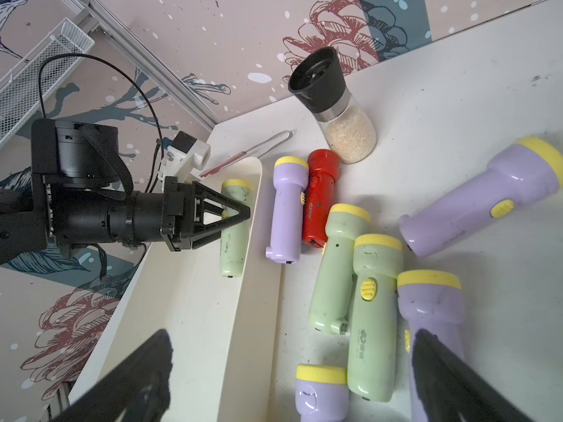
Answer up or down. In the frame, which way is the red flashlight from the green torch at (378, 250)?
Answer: up
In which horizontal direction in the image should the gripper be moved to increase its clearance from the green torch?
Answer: left
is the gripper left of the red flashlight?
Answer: yes
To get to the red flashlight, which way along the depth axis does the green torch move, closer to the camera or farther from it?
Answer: farther
